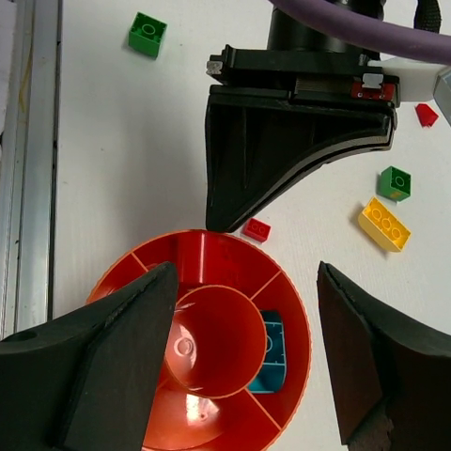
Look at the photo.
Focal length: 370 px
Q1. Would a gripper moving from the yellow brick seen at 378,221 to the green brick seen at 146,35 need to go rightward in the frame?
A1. No.

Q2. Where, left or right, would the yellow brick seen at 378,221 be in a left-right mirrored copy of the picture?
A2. Left.

